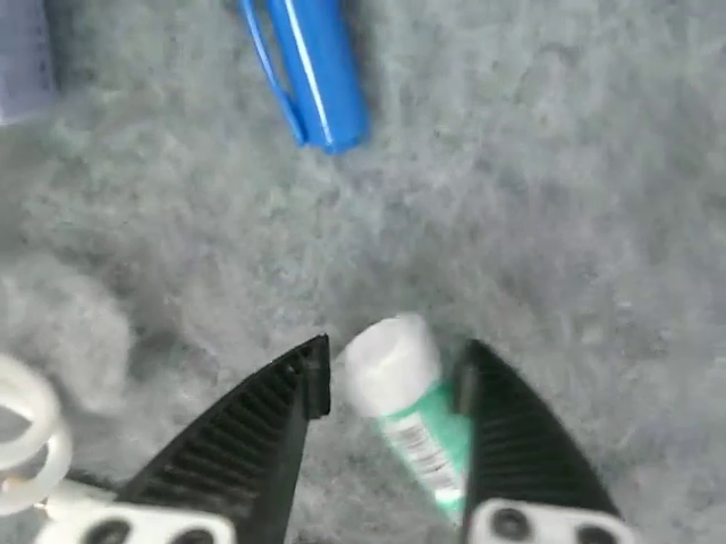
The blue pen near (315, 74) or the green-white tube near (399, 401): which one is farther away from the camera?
green-white tube

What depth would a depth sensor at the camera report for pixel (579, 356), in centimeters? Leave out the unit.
12.7

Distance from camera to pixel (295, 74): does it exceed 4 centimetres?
Yes

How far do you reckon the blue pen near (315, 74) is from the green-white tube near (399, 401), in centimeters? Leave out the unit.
6.9

